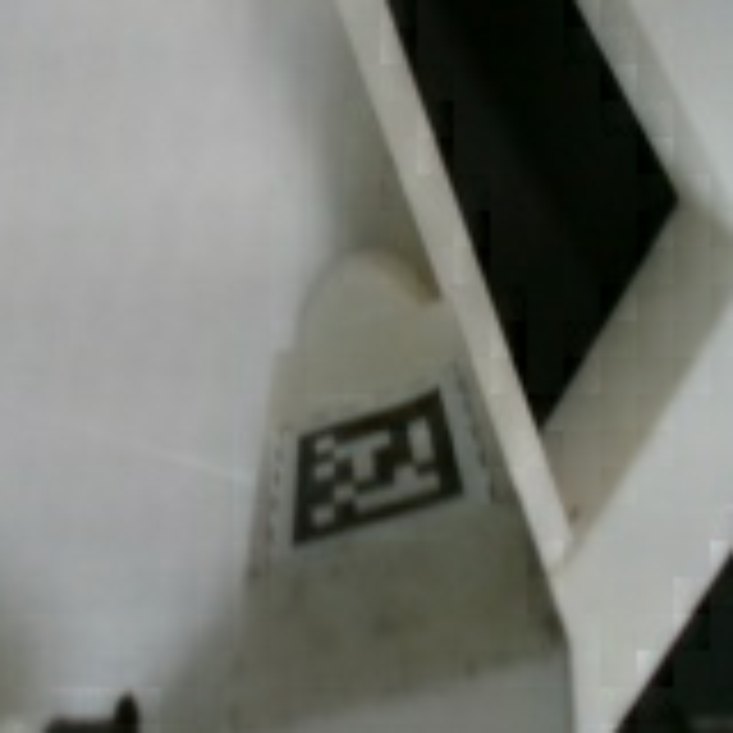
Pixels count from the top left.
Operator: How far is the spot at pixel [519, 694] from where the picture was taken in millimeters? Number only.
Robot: 63
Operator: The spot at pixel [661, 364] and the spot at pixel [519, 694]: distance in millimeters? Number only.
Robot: 79
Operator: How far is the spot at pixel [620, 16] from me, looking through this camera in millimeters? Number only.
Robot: 120
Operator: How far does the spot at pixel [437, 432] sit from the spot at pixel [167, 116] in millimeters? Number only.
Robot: 74
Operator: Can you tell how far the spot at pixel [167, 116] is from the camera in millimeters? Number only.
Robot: 139
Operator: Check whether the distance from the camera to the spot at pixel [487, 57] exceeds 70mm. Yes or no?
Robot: Yes.
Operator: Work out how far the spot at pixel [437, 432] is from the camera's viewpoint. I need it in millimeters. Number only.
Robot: 92
